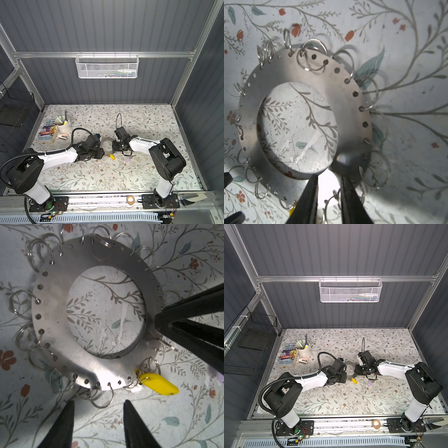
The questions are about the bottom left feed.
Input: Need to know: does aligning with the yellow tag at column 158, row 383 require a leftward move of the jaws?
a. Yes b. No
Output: b. No
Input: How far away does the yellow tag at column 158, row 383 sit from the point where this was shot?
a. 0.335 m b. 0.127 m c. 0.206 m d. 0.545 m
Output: b. 0.127 m
